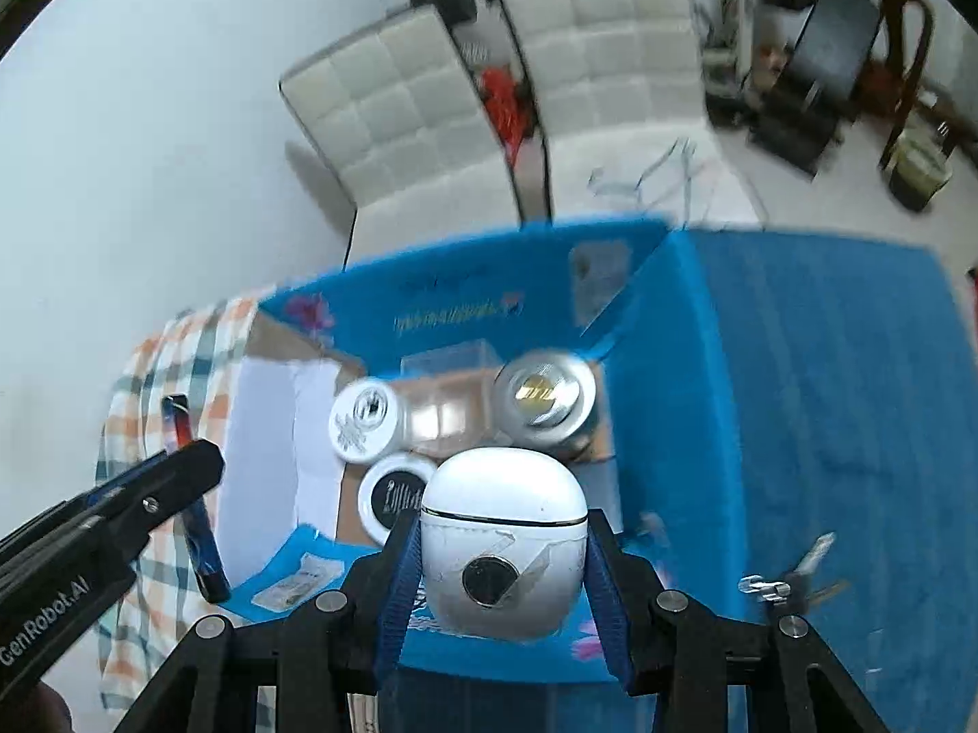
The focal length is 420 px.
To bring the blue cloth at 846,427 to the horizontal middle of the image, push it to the left.
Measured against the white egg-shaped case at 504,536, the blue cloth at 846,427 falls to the right in the image.
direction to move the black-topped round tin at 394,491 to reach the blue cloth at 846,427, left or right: right
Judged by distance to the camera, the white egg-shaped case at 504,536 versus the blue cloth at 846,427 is closer.
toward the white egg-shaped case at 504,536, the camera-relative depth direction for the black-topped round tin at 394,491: closer
